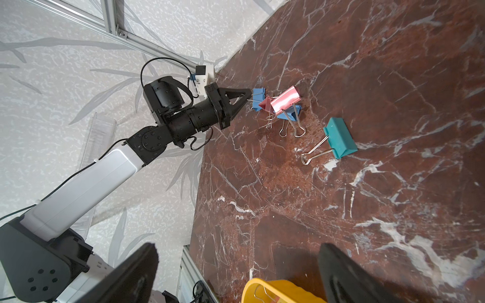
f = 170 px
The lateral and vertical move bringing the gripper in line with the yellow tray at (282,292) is 5.7 centimeters right and 15.7 centimeters down.
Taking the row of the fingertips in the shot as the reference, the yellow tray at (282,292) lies below it.
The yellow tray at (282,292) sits 21.6 centimeters from the camera.
